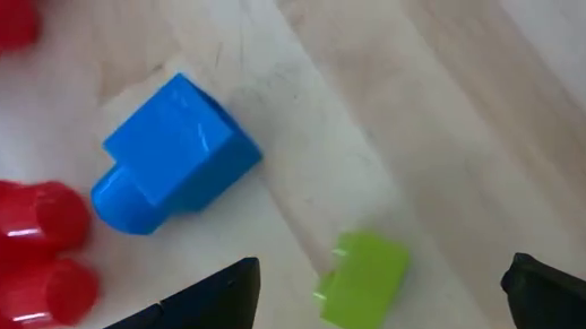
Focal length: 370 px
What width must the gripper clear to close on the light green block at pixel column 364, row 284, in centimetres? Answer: 2.4
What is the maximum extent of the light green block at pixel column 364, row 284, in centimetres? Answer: 3.6
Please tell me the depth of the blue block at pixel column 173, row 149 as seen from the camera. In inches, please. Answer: 4.9
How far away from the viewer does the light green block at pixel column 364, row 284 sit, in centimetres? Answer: 13.2
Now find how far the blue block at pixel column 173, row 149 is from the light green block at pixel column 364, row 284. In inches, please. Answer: 3.2
